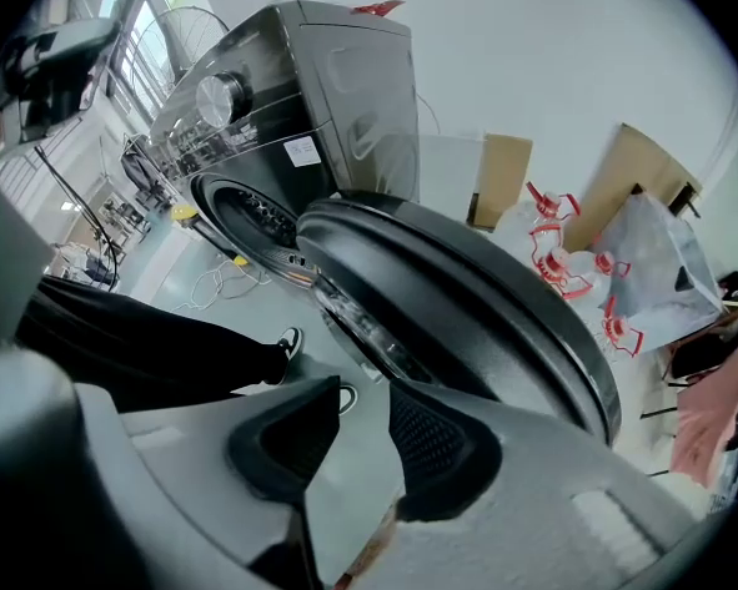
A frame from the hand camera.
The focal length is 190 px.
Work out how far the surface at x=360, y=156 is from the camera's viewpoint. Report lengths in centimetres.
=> About 23.6 centimetres
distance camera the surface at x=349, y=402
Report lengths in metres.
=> About 0.685 metres
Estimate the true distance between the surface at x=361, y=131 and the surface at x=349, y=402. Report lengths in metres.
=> About 0.808 metres
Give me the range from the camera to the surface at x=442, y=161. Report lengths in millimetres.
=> About 588 millimetres
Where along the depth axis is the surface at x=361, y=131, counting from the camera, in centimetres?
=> About 21.7 centimetres
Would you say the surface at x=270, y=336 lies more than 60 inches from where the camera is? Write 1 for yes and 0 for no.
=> 0
